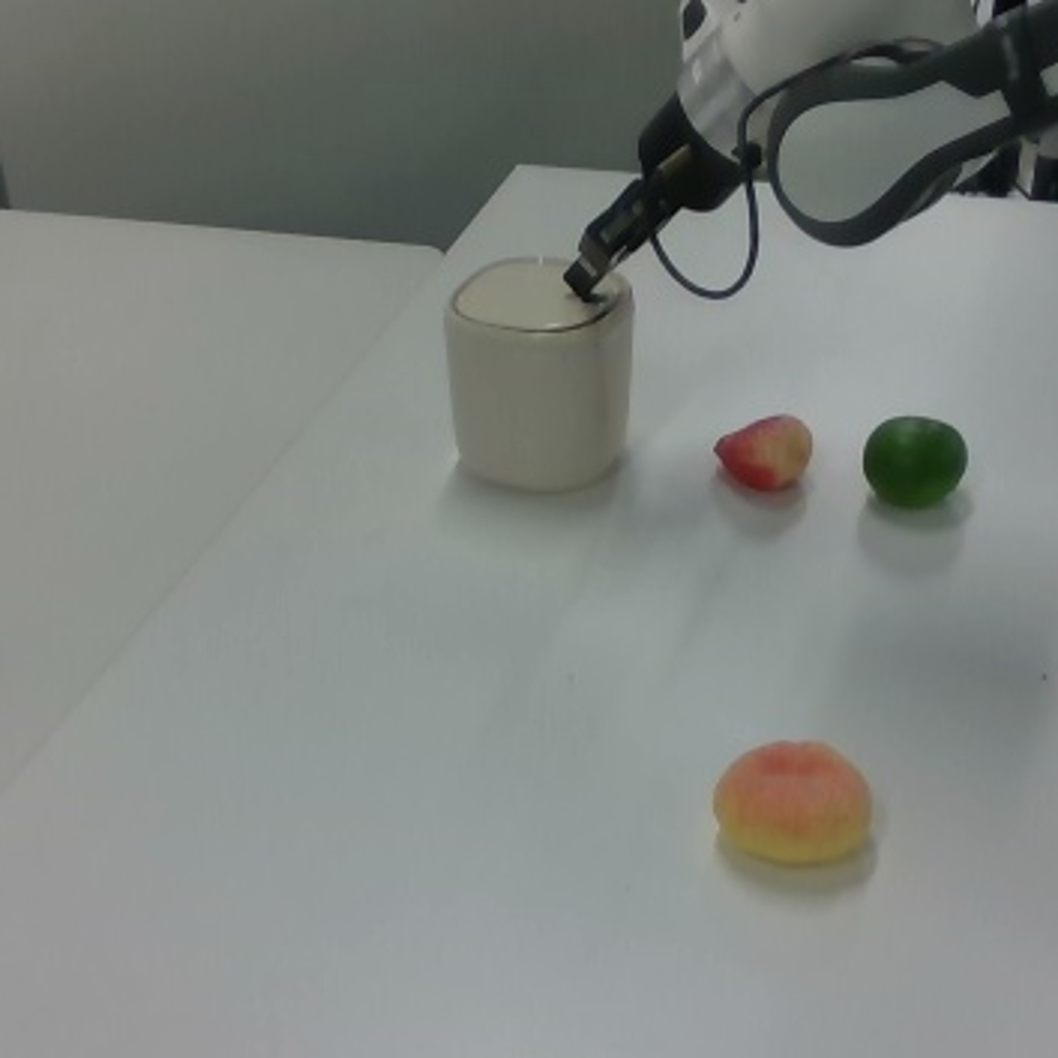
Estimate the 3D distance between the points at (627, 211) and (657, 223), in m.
0.030
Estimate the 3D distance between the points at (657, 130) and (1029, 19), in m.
0.298
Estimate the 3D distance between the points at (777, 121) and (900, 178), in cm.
8.6
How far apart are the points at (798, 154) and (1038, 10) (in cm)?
14.6
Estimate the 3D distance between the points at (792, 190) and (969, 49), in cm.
12.4
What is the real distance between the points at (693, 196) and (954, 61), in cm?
25.3
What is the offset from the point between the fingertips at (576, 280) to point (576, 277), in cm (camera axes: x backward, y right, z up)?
1.6, -0.1, -0.1
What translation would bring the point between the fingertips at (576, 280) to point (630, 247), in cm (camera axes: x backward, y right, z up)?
6.1, 3.2, 1.0
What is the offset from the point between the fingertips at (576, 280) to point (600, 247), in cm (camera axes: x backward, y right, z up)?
9.3, 0.8, 0.3
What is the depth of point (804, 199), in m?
1.057
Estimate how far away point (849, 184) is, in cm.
103.6
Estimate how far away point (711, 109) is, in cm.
116.4
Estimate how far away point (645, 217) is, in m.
1.237
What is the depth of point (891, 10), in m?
1.080
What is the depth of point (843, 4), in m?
1.081
